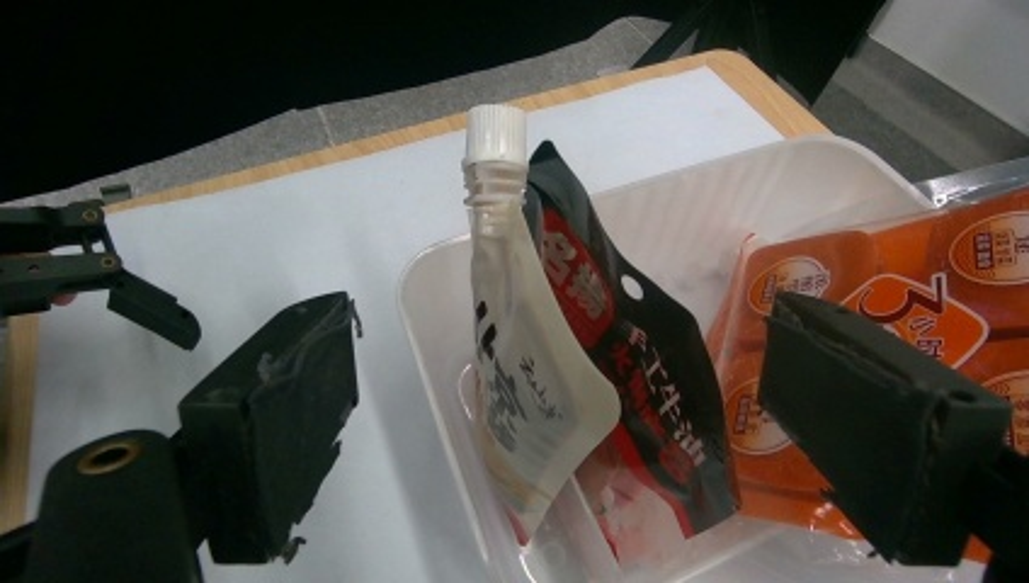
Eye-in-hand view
Prompt: Tell me the width of the white ribbed screw cap at pixel 493,144 in the real world.
Response: 0.015 meters

Prompt: The white ribbed screw cap at pixel 493,144 — depth?
Response: 0.137 meters

